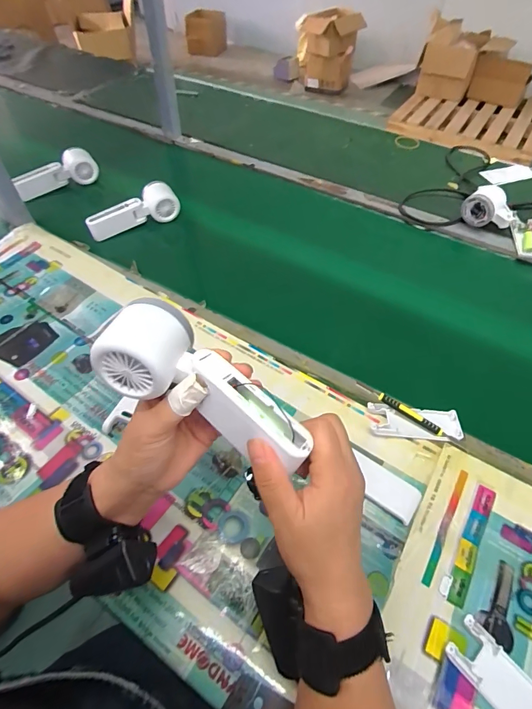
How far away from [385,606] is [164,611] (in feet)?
0.656

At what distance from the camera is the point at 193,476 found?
42.8cm

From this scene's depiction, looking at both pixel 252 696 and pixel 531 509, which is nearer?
pixel 252 696

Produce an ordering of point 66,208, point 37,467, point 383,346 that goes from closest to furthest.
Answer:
point 37,467
point 383,346
point 66,208

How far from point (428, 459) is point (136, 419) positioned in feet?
1.071

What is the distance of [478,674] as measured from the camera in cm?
32.0

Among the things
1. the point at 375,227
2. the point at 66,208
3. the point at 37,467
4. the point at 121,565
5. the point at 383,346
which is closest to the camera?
the point at 121,565

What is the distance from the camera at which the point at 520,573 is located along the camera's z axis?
0.375 meters

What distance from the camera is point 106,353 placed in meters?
0.258

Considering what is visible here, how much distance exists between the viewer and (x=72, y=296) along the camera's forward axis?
1.968 ft

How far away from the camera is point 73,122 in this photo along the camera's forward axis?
3.421 feet

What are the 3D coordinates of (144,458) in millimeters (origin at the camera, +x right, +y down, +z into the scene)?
(-89, 76, 282)

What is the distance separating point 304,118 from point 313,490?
1.009 metres

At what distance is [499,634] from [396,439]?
0.193 m

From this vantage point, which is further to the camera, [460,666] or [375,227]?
[375,227]

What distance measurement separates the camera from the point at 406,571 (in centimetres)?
37.0

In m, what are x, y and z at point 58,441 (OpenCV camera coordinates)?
(-0.241, 0.101, 0.449)

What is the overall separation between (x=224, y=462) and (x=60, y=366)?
0.265m

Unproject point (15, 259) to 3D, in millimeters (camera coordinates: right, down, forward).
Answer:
(-422, -160, 653)

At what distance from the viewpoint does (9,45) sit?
1.332 metres

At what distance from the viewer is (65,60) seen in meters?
1.257

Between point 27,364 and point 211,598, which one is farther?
point 27,364

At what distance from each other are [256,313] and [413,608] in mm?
469
